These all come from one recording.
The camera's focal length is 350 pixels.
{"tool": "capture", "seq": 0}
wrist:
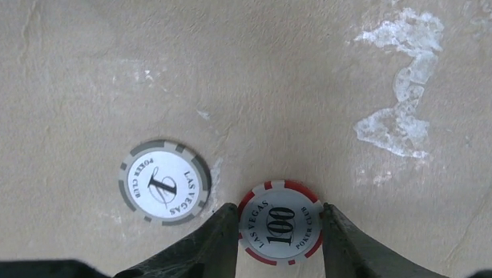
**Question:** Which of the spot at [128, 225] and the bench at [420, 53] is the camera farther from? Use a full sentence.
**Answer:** From the camera's viewpoint, the farther of the spot at [128, 225] and the bench at [420, 53] is the spot at [128, 225].

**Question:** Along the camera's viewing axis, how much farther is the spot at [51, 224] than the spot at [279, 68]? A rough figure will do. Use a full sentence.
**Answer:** The additional distance from the camera to the spot at [51, 224], beyond the spot at [279, 68], is 31 mm.

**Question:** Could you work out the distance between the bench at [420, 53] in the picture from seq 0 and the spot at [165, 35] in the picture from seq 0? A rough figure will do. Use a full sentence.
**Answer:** A straight line from the bench at [420, 53] in the picture from seq 0 to the spot at [165, 35] in the picture from seq 0 would be 102 mm long.

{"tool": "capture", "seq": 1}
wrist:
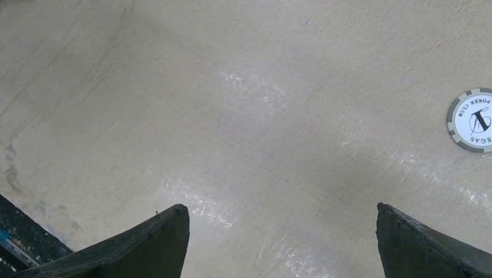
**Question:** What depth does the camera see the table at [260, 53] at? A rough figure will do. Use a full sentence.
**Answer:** Looking through the camera, the table at [260, 53] is about 249 mm away.

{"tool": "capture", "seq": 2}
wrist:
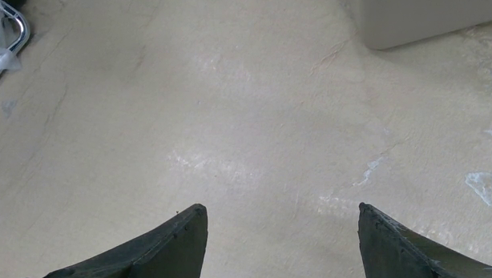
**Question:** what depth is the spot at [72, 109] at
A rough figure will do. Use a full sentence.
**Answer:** The camera depth at the spot at [72, 109] is 333 mm.

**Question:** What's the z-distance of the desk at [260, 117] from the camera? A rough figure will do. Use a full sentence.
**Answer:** From the lens, the desk at [260, 117] is about 282 mm away.

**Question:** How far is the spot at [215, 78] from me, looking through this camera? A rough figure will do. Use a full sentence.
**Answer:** The estimated depth of the spot at [215, 78] from the camera is 302 mm.

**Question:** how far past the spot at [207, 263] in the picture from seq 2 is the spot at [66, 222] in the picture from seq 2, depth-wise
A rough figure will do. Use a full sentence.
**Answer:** Along the optical axis, the spot at [66, 222] in the picture from seq 2 is offset behind the spot at [207, 263] in the picture from seq 2 by 41 mm.

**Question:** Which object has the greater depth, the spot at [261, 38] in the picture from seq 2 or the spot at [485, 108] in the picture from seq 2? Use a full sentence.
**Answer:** Of the pair the spot at [261, 38] in the picture from seq 2 and the spot at [485, 108] in the picture from seq 2, the one farther out is the spot at [261, 38] in the picture from seq 2.

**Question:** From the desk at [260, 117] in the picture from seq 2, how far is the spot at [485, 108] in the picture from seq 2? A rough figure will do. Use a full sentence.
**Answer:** The desk at [260, 117] in the picture from seq 2 and the spot at [485, 108] in the picture from seq 2 sit about 169 mm from each other.

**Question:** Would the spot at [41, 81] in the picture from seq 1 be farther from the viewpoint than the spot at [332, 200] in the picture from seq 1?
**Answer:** yep

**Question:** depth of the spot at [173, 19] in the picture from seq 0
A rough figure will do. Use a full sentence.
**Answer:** The z-distance from the camera to the spot at [173, 19] in the picture from seq 0 is 142 mm.

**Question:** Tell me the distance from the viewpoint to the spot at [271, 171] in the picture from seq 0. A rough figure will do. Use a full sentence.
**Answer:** The distance from the camera to the spot at [271, 171] in the picture from seq 0 is 152 mm.

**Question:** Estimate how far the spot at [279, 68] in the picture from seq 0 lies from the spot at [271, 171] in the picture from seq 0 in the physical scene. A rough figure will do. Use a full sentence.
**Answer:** The spot at [271, 171] in the picture from seq 0 and the spot at [279, 68] in the picture from seq 0 sit about 44 mm from each other.

